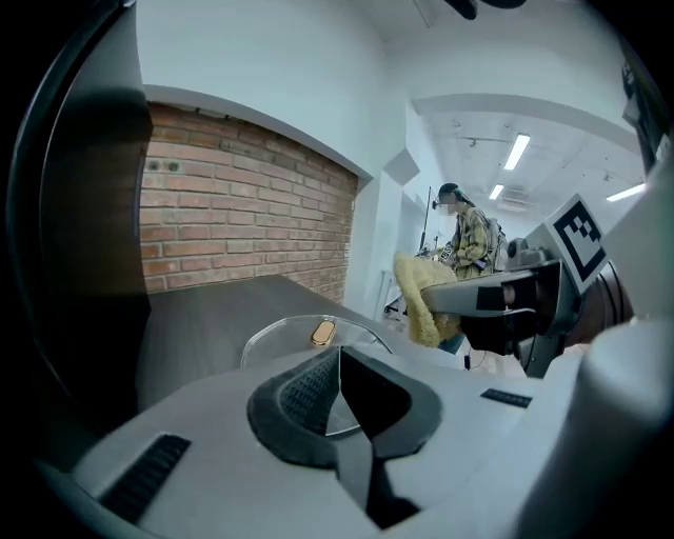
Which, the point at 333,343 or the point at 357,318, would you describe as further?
the point at 357,318

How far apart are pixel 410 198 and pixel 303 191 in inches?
52.48

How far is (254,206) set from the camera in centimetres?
62.2

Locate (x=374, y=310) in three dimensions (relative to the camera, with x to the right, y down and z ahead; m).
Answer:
(0.320, 0.374, 1.355)

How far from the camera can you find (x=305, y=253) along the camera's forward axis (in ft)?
2.978

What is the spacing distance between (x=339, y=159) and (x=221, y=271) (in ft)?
2.746

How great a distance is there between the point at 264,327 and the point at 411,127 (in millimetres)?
1470

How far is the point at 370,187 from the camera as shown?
1.053 m

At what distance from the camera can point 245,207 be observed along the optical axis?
595mm

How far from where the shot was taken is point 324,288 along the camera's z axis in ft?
3.635

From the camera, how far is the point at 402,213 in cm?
152.2

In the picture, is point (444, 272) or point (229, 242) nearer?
point (444, 272)

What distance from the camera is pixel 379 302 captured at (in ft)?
4.408

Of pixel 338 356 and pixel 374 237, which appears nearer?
pixel 338 356

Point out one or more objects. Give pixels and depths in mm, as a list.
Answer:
- lid (277, 334): 343 mm

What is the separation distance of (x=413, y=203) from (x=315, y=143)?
1.463 meters

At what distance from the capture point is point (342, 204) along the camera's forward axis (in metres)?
1.052

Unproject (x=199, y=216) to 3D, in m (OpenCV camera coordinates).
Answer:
(-0.515, -0.192, 0.465)
